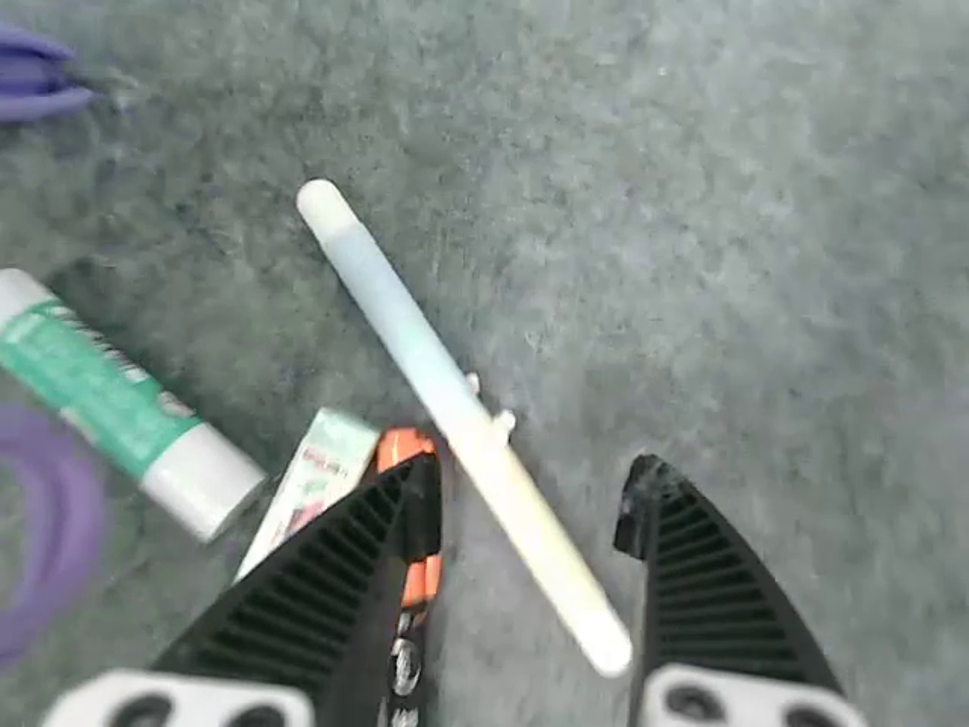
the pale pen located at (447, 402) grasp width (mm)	12
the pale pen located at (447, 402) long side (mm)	150
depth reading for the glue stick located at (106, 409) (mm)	163
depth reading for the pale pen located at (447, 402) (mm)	175
